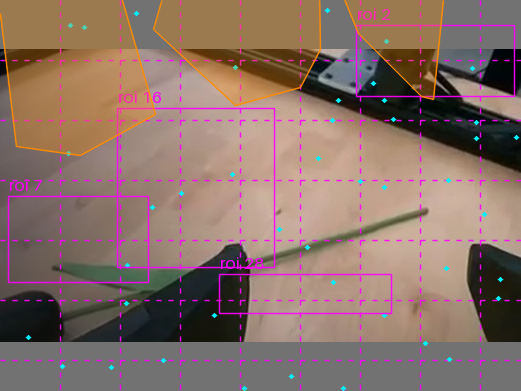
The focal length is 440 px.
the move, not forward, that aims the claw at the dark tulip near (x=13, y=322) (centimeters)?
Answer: 16.9 cm left, 8.6 cm down
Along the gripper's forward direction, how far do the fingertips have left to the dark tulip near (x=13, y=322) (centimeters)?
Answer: 9.5 cm
